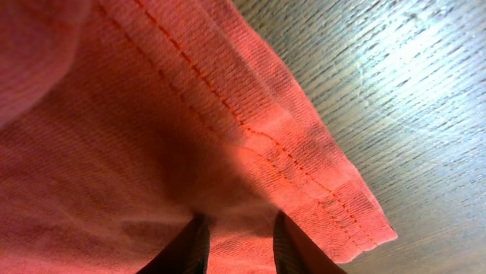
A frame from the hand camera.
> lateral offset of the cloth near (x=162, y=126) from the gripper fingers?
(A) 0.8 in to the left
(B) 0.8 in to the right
(A)
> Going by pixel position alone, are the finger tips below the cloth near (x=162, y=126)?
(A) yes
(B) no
(A)
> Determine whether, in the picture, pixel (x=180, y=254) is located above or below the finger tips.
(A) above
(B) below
(B)
